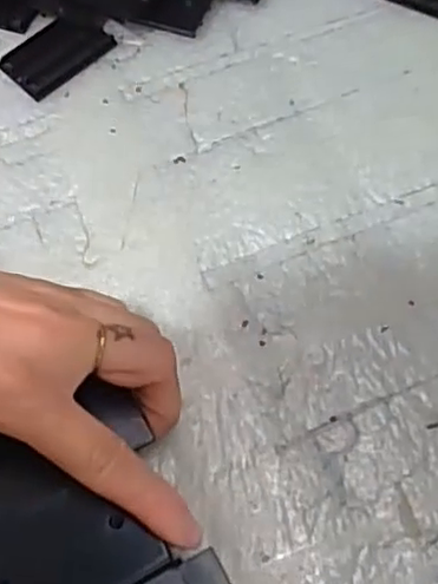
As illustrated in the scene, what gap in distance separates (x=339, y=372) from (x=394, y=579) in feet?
0.25

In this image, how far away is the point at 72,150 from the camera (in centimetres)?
35.7

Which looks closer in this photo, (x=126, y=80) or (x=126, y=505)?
(x=126, y=505)

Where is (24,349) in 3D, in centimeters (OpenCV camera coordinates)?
(-6.5, 1.9, 24.8)

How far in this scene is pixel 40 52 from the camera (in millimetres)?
376

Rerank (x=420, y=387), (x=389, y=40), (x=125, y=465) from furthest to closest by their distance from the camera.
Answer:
(x=389, y=40)
(x=420, y=387)
(x=125, y=465)

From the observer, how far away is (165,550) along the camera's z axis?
0.26m

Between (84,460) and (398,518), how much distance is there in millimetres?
122

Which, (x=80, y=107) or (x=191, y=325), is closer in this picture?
(x=191, y=325)

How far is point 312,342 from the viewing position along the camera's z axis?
319 mm

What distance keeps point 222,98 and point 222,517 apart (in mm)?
194

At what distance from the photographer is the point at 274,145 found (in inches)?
14.19

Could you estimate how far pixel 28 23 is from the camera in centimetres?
38.5

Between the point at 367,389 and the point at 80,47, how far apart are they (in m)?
0.22

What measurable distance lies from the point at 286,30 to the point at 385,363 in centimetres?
18.5

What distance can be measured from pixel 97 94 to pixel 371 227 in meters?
0.15

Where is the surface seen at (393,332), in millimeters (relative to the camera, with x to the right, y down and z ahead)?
(71, 15, 322)

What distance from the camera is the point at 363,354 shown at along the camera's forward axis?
1.040ft

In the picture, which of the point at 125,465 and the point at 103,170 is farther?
the point at 103,170

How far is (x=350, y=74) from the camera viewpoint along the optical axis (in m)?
0.38

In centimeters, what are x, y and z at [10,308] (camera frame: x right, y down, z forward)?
(-7.3, 0.6, 25.9)

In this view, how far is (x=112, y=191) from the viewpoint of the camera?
345 mm

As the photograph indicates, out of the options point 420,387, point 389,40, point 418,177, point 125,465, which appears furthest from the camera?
point 389,40
